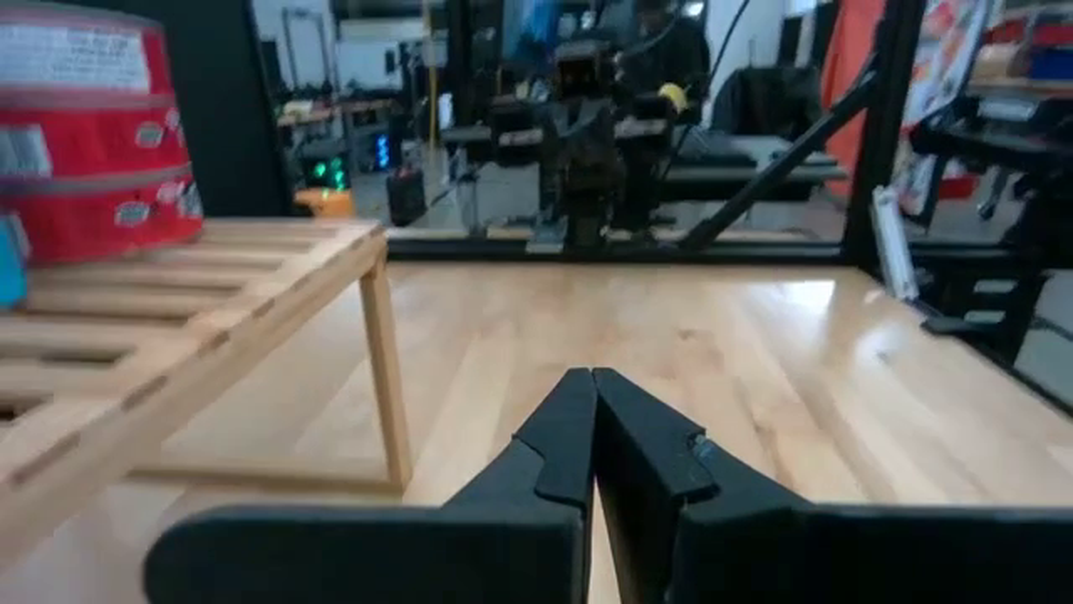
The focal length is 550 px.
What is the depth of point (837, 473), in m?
0.35
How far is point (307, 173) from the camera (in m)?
4.99
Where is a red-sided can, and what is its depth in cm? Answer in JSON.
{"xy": [91, 218], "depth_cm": 21.9}
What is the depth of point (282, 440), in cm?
39.3
